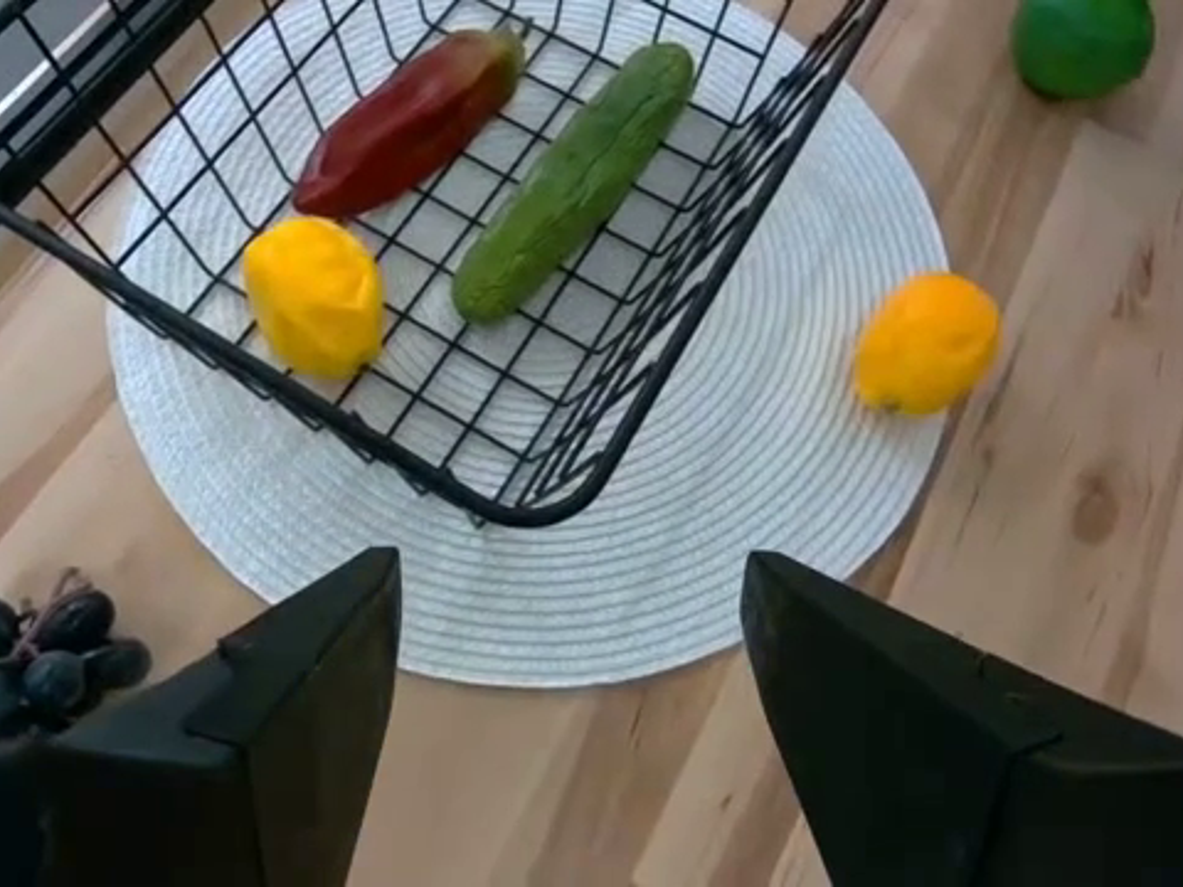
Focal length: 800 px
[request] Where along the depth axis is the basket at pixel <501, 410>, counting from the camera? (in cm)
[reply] Around 33.0 centimetres
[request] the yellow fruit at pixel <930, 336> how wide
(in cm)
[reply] Around 4.5 centimetres
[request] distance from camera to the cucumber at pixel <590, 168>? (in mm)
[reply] Around 330 millimetres
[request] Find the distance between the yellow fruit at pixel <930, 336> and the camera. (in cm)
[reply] Around 30.8 centimetres
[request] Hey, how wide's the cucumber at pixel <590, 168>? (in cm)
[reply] Around 3.7 centimetres
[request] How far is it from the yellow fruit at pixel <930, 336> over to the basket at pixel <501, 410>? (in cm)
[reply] Around 17.1 centimetres
